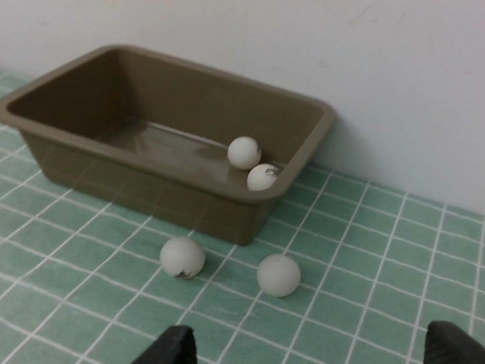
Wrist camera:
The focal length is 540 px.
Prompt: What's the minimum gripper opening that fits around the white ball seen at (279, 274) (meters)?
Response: 0.040 m

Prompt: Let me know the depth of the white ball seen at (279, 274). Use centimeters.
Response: 48.2 cm

